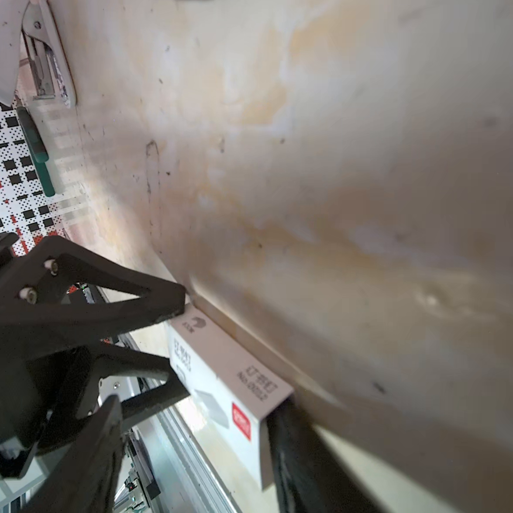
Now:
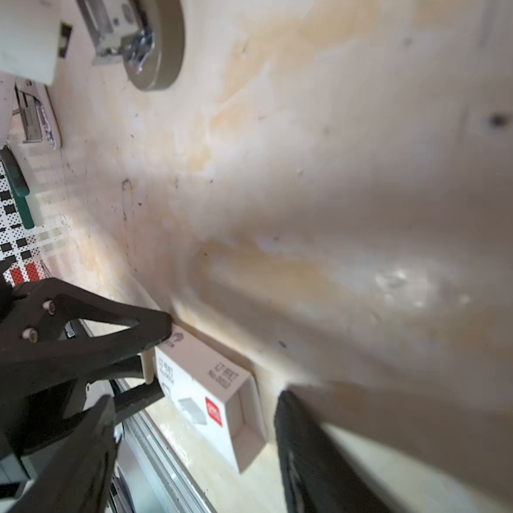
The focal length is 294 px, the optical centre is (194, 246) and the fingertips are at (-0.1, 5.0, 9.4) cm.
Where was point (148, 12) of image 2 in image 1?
out of view
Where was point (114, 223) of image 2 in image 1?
[135, 195]
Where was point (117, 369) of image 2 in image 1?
[137, 366]
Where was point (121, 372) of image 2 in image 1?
[141, 370]
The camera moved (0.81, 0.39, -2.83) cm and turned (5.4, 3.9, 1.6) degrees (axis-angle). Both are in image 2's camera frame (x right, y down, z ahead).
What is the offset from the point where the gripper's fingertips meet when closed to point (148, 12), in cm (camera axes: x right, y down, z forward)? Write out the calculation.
Match in image 1: out of view, so can't triangulate
Depth by eye ≈ 8.1 cm
Right of the camera ≈ -1.3 cm
Down from the camera ≈ -6.0 cm
From the fingertips = (right, down, depth) - fingertips = (-1.3, -6.0, 8.1) - (-0.1, 5.0, 9.4) = (-1.2, -11.0, -1.3) cm
If I closed now, would that point be between the fingertips? no
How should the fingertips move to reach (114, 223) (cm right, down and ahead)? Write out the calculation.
Match in image 1: (135, 195)
Lens distortion: small
With the camera's turn undone = (135, 195) rotated by (-5.4, -3.9, -1.6) degrees = (114, 225)
Shift in y = 225 - 223 = 2 px, too small to triangulate
Depth by eye ≈ 18.7 cm
Right of the camera = (x - centre x) · depth / focal length = (114 - 194) · 18.7 / 294 = -5.1 cm
Down from the camera = (y - centre y) · depth / focal length = (223 - 246) · 18.7 / 294 = -1.5 cm
From the fingertips = (right, down, depth) - fingertips = (-5.1, -1.5, 18.7) - (-0.1, 5.0, 9.4) = (-5.0, -6.5, 9.3) cm
If I closed now, would that point be between the fingertips? no
